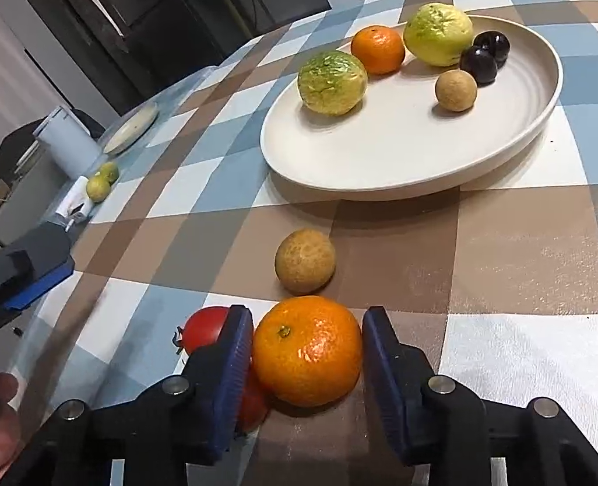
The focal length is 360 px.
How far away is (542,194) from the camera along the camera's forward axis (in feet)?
0.447

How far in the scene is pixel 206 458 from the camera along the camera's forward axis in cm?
6.7

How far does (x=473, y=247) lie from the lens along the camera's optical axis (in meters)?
0.141

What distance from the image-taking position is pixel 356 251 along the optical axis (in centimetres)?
17.2

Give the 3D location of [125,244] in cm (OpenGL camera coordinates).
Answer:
(-15.9, -0.2, -30.0)

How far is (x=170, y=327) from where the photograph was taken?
20.3cm

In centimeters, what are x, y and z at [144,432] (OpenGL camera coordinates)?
(-3.3, -4.0, -6.3)

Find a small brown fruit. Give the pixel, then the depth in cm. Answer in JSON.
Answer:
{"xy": [305, 262], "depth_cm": 15.4}

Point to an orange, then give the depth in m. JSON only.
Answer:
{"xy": [309, 350], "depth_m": 0.114}

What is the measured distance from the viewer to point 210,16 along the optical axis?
67.04 inches

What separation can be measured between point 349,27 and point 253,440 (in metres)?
0.435

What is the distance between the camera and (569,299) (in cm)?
10.5

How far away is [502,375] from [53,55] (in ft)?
10.805

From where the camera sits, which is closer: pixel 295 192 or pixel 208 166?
pixel 295 192

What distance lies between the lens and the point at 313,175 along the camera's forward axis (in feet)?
0.687

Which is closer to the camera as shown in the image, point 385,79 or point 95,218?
point 385,79

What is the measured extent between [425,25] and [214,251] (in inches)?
8.24

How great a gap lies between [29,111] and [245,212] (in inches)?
130.19

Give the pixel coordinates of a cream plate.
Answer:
[412, 171]

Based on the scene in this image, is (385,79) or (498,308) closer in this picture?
(498,308)
